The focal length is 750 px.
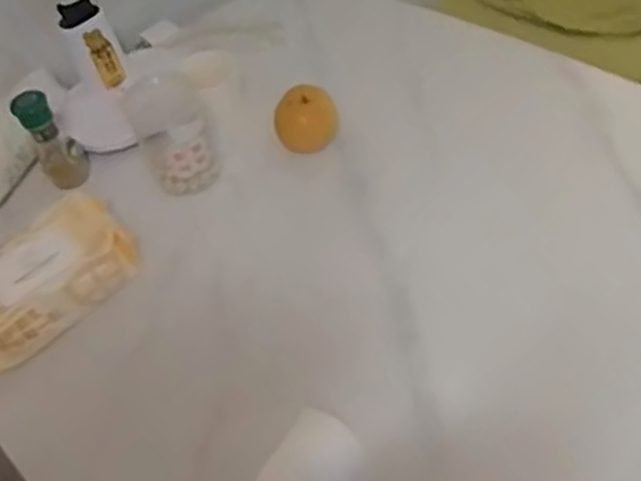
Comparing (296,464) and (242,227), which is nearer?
(296,464)

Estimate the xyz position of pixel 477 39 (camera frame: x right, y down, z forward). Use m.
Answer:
(0.208, -0.265, 0.983)

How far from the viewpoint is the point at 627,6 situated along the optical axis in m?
1.449

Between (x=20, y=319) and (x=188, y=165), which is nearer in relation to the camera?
(x=20, y=319)

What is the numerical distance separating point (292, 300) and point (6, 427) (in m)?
0.307

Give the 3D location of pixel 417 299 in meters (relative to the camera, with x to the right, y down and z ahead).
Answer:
(0.105, 0.063, 0.803)

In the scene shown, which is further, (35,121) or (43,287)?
(35,121)

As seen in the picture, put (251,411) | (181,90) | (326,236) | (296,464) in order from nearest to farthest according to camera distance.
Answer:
1. (296,464)
2. (251,411)
3. (326,236)
4. (181,90)

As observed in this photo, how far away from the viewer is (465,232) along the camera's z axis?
32.67 inches

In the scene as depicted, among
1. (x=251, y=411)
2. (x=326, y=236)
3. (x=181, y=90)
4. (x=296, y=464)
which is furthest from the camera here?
(x=181, y=90)

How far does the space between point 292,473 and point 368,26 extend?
1.955 ft

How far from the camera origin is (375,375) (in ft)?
2.485

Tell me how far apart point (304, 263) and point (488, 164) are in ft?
0.786

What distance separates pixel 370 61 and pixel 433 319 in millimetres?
353

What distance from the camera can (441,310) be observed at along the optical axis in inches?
31.17

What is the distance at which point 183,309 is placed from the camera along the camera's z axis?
839 mm

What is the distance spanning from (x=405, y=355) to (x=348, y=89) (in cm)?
35.1

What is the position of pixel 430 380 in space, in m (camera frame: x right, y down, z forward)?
(0.111, 0.140, 0.749)

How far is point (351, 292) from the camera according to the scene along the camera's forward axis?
2.699 feet

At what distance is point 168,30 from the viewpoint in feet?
3.586

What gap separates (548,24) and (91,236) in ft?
3.558

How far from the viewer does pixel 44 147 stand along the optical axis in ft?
3.137

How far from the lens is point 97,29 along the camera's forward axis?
3.162ft
